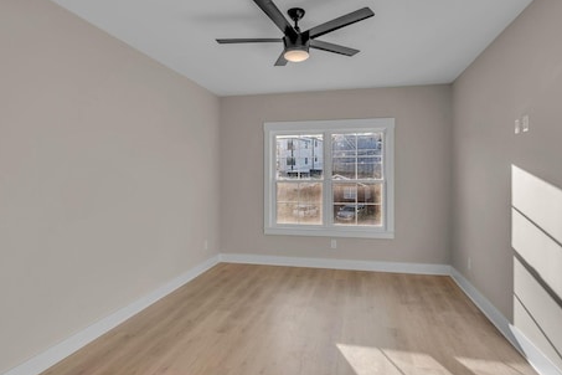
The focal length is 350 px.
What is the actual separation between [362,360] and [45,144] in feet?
9.22

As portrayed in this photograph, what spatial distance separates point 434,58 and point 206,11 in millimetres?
2501

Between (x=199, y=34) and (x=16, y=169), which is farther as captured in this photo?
(x=199, y=34)

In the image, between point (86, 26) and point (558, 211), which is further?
point (86, 26)

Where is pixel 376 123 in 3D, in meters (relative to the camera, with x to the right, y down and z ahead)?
(1.39, -0.92, 5.00)

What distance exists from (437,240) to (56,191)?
4.56m

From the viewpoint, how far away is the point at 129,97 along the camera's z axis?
135 inches

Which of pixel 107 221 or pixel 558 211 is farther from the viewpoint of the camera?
pixel 107 221

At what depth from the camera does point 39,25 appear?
247 cm

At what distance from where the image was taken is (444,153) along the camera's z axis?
483 cm

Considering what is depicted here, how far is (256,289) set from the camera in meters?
4.20

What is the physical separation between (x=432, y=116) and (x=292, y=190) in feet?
7.56

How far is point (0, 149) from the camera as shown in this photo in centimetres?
221

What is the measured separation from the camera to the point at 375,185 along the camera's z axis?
16.8ft

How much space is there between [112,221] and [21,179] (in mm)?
965

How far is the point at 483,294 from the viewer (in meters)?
3.53

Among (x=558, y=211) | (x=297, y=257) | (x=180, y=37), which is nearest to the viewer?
(x=558, y=211)

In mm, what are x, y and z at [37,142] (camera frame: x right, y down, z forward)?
(-1698, -313, 2455)

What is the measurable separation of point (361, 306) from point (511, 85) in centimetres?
250

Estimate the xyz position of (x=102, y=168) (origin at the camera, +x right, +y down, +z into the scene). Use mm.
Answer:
(-1567, -165, 3071)

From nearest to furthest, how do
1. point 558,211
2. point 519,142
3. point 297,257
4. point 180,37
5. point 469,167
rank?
point 558,211, point 519,142, point 180,37, point 469,167, point 297,257

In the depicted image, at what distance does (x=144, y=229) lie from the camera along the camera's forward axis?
3.67 m

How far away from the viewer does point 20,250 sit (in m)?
2.34
